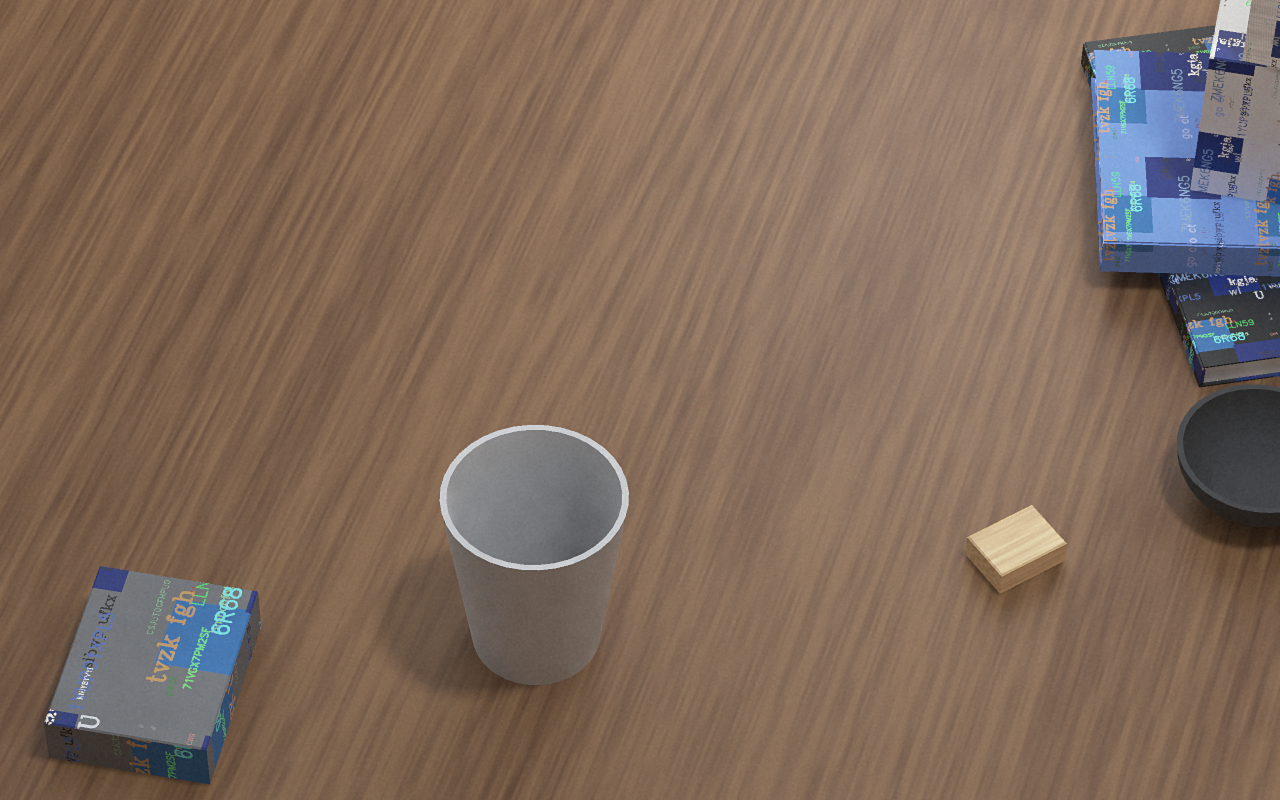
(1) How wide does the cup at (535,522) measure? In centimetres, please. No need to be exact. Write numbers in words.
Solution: eight centimetres
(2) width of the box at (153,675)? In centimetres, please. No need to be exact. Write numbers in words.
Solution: eight centimetres
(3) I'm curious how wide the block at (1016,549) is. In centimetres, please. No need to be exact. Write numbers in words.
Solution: four centimetres
